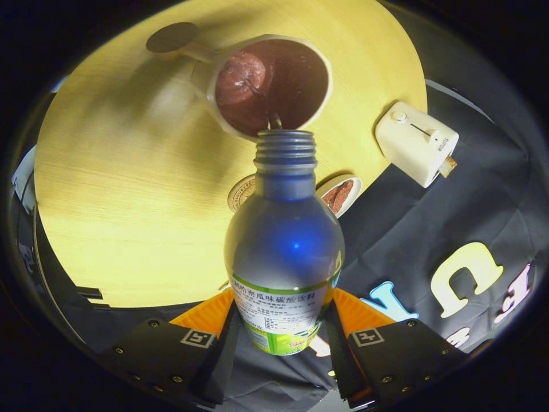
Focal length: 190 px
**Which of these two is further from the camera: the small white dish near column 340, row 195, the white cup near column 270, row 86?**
The small white dish

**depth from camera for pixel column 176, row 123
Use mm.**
174 mm

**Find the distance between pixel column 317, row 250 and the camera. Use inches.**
3.0 in

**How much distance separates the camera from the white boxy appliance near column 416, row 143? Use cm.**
27.9 cm

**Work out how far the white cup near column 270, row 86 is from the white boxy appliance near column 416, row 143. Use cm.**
31.1 cm

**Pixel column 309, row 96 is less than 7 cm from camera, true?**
No

